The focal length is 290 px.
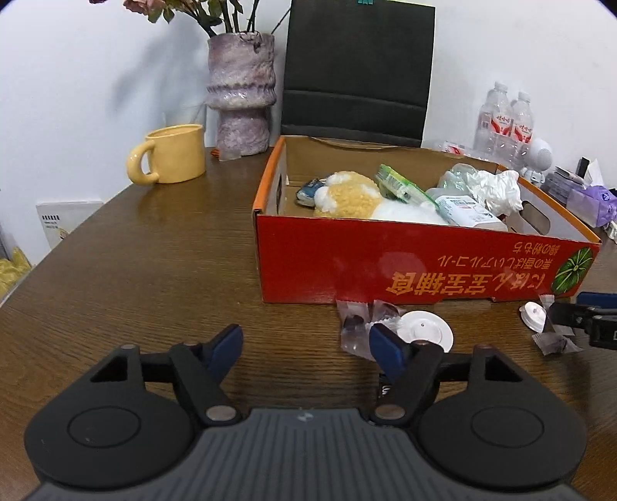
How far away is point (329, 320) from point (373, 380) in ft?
0.18

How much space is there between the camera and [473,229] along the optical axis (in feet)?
0.54

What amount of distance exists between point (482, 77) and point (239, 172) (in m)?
0.57

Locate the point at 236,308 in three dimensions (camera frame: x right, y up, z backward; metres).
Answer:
(-0.050, -0.036, -0.199)

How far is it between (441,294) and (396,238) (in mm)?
68

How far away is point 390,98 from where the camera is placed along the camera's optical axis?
43.1cm

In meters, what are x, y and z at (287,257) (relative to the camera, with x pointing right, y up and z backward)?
(-0.012, 0.001, -0.178)

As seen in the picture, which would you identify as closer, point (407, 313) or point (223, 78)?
point (407, 313)

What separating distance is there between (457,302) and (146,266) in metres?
0.27

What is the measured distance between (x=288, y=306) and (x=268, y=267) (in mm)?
37

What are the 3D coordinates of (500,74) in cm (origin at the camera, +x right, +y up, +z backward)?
(44.6, 42.5, -44.6)

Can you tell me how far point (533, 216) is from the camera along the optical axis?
0.938 feet

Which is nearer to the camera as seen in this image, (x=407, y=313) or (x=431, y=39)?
(x=407, y=313)

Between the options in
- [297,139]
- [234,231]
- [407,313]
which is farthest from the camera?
[297,139]

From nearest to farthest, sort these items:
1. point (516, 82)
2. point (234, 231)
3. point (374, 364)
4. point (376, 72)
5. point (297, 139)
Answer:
point (374, 364)
point (234, 231)
point (297, 139)
point (376, 72)
point (516, 82)

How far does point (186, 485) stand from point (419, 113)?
1.793 ft

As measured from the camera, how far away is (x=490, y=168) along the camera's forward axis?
1.183 feet

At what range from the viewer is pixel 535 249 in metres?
0.17

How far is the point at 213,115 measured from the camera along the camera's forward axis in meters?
0.54

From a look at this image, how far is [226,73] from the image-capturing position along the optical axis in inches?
16.33

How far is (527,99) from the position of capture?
1.423 feet

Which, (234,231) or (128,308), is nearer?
(128,308)

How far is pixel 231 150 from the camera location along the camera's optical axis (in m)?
0.50
